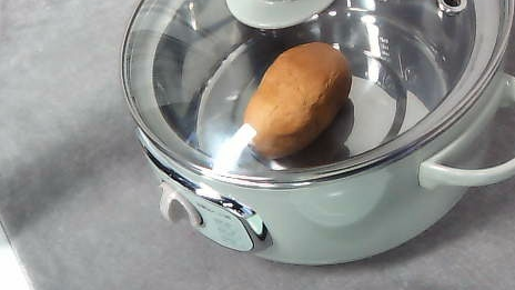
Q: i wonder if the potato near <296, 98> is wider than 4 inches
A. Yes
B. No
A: B. No
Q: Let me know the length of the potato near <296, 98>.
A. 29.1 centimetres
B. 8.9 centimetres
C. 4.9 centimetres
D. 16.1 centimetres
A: B. 8.9 centimetres
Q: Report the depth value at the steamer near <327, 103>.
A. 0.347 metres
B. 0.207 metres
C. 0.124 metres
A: A. 0.347 metres
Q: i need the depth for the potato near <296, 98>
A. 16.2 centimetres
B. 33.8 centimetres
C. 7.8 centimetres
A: B. 33.8 centimetres
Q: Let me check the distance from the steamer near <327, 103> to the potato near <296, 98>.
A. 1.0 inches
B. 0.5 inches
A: A. 1.0 inches
